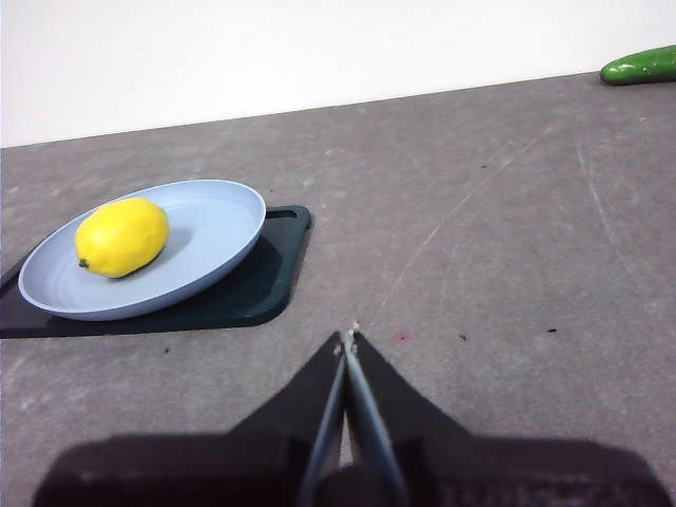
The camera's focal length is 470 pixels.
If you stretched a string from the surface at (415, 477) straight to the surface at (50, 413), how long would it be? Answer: 30.1 centimetres.
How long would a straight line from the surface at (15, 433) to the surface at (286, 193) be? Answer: 30.7 centimetres.
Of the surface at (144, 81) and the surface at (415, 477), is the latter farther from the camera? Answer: No.
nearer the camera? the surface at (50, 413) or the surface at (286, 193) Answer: The surface at (50, 413).
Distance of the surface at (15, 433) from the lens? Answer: 27.8 centimetres.
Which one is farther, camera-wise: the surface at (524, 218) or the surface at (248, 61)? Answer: The surface at (248, 61).
